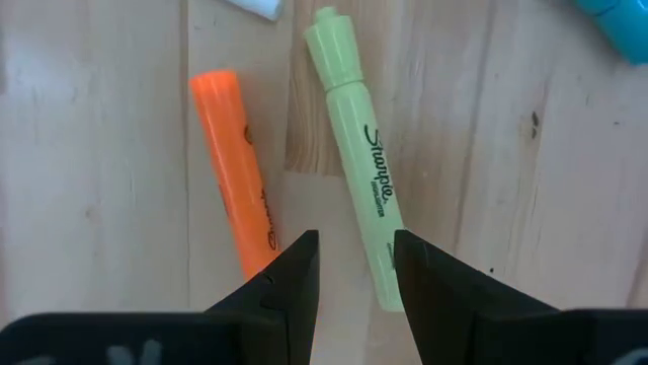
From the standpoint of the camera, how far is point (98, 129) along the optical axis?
147 millimetres

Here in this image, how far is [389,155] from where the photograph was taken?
140 mm

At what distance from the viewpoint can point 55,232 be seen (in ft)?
0.518

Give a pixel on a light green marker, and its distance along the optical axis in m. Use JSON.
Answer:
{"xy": [360, 173], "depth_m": 0.129}

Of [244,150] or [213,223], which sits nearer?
[244,150]

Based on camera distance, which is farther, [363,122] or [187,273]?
[187,273]

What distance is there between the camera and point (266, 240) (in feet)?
0.454

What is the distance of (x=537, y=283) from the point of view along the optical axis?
0.479 feet

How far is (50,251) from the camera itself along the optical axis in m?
0.160

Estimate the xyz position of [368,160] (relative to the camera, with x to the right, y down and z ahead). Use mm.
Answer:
(17, -9, 127)

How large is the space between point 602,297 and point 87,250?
0.240m

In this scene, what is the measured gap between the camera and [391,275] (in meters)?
0.133

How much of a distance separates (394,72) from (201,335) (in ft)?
0.402

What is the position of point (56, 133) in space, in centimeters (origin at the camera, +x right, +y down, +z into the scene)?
(-12.2, -2.3, 14.8)

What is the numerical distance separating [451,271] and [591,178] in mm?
105

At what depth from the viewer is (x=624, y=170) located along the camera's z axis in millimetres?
134

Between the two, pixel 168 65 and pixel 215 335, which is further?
pixel 168 65

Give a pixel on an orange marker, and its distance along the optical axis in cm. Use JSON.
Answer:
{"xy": [232, 173], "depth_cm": 13.0}
